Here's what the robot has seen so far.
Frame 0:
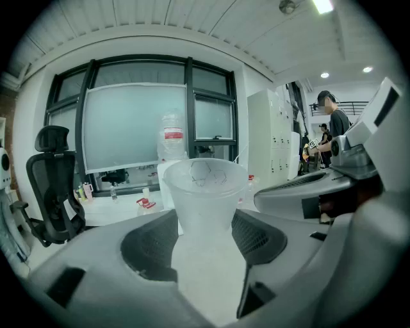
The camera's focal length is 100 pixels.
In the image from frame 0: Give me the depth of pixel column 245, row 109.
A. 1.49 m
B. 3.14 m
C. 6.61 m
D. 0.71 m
A.
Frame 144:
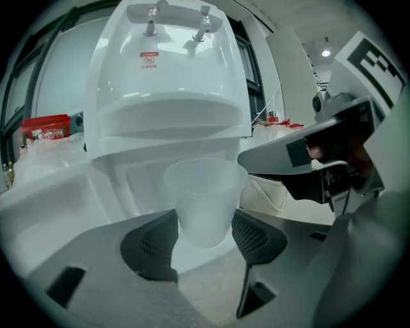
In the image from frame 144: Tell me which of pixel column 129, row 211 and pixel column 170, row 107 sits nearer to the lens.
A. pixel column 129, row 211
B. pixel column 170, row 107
B.
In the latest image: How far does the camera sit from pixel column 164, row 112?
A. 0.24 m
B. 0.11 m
B.
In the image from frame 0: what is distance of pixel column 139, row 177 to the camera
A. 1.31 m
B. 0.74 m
A.
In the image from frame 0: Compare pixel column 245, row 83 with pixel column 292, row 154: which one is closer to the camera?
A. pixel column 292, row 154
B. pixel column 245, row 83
B.
